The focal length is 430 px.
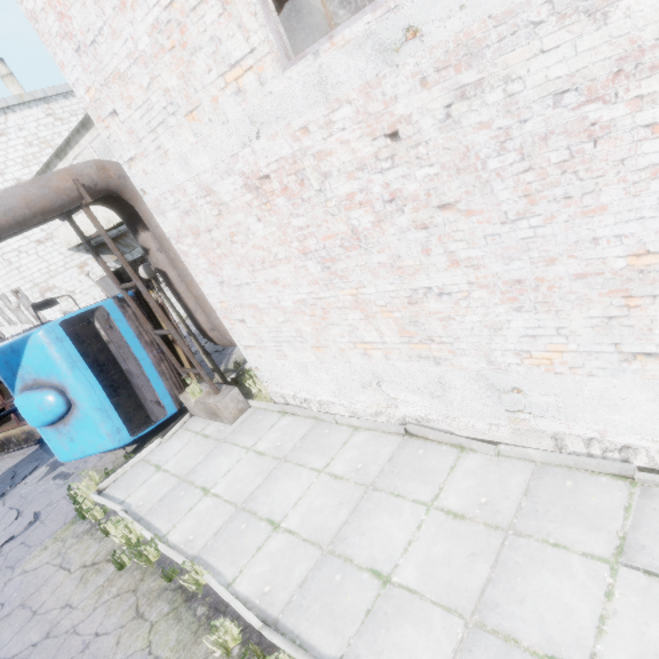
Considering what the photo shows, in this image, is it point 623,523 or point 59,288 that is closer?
point 623,523

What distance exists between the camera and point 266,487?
679 cm

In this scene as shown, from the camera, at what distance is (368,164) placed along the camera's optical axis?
4.30 m

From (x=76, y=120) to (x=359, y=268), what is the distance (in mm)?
25613

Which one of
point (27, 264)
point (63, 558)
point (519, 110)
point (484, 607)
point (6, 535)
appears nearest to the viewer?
point (519, 110)

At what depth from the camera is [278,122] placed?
473cm

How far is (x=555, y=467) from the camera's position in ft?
15.4

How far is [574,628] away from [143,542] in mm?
6341

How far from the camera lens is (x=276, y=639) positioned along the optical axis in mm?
4316

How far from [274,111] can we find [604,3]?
3085 millimetres

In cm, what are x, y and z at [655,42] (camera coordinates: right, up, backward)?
(198, 173, -252)

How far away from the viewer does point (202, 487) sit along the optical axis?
299 inches

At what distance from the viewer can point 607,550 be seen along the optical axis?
3.67 meters

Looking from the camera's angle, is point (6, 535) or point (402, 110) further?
point (6, 535)

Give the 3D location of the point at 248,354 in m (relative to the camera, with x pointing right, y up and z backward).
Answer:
(-1.53, -0.51, -8.46)

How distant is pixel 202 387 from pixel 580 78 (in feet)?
29.6

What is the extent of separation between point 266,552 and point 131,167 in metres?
6.09

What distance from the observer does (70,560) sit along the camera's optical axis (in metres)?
7.48

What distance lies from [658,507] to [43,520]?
1076cm

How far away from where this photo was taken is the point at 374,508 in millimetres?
5399

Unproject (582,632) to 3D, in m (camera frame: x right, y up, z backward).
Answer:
(2.11, -2.53, -3.23)

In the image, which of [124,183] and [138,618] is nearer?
[138,618]

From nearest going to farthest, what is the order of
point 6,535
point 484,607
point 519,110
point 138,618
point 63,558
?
point 519,110 < point 484,607 < point 138,618 < point 63,558 < point 6,535
